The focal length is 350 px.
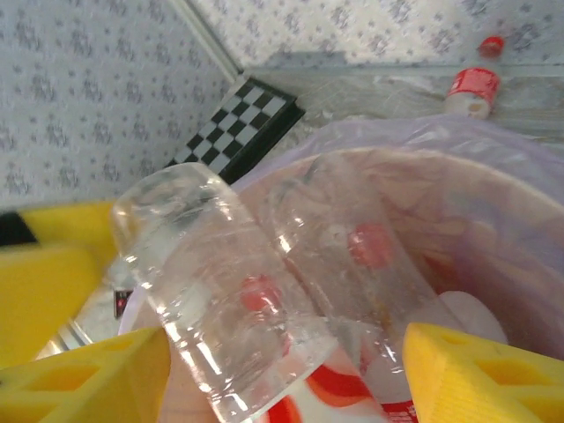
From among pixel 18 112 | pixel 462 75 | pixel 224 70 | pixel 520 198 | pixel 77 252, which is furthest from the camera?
pixel 224 70

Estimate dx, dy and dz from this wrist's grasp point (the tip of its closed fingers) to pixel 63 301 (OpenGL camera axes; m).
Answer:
(-0.063, 0.010, -0.002)

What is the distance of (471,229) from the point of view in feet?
0.649

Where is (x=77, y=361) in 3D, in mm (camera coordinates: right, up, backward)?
(-43, -31, -72)

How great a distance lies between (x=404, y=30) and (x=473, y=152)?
0.529 m

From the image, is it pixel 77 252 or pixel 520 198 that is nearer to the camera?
pixel 77 252

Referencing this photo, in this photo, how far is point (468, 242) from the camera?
0.210m

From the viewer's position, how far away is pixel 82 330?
705mm

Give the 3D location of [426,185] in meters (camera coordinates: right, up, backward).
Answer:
(0.081, 0.015, -0.193)

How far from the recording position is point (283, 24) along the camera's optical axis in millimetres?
716

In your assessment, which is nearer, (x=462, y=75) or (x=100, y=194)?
(x=462, y=75)

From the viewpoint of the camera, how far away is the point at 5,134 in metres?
0.613

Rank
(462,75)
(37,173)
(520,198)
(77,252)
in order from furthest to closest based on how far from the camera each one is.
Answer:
1. (37,173)
2. (462,75)
3. (520,198)
4. (77,252)

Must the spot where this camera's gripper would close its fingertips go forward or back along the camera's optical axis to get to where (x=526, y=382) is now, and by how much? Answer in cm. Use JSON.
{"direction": "back", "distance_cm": 2.6}

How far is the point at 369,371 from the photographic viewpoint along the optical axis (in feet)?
0.529

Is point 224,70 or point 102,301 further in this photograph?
point 224,70

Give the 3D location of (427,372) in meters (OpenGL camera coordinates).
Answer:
(0.034, -0.037, -0.079)

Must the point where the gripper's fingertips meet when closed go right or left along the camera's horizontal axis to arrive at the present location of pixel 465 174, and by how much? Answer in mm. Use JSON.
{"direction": "right", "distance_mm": 88}

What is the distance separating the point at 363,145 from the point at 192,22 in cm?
79.7

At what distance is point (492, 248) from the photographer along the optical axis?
19.3 cm

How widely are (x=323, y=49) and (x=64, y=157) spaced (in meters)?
0.579

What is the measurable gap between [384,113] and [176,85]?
0.517 m

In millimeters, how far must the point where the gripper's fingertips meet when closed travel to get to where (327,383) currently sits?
50

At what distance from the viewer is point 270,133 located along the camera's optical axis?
680 mm

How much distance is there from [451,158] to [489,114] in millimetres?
422

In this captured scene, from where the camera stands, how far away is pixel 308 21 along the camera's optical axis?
2.222ft

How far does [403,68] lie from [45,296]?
0.686 meters
